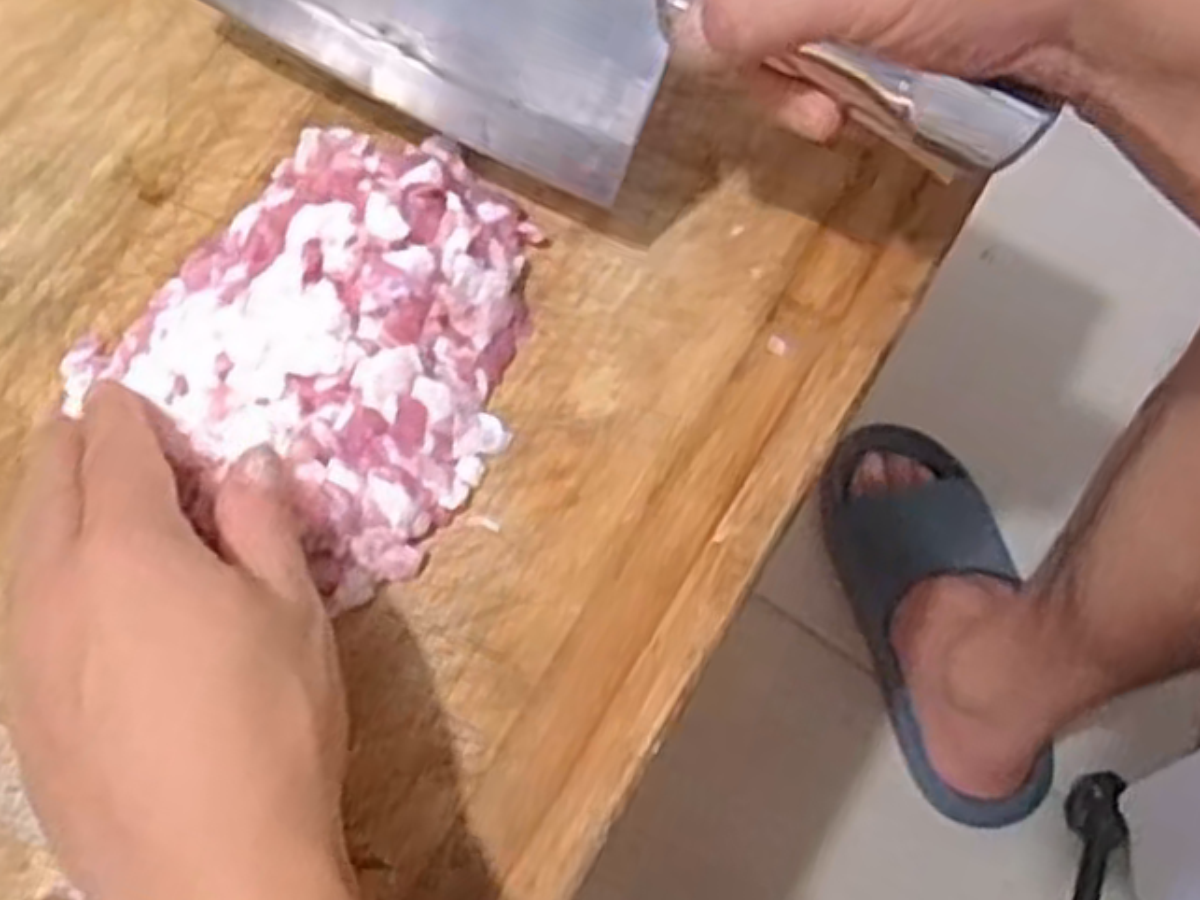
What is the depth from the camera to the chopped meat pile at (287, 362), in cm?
40.0
